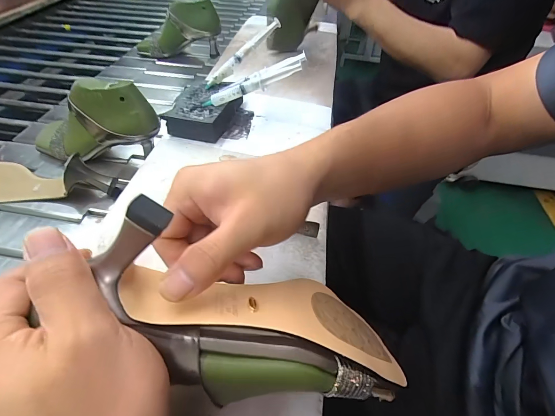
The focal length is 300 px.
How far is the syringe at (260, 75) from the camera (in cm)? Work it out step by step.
Opposite edges: (202, 106), (306, 60)
Actual span ≈ 16.3 cm
Span in the image = √((306 - 202)² + (106 - 60)²) = 114 px
Depth = focal length · actual span / span in the image = 300 · 16.3 / 114 = 42.9 cm
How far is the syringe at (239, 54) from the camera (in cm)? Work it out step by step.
Opposite edges: (206, 88), (279, 21)
Actual span ≈ 16.1 cm
Span in the image = √((279 - 206)² + (88 - 21)²) = 99 px
Depth = focal length · actual span / span in the image = 300 · 16.1 / 99 = 48.8 cm
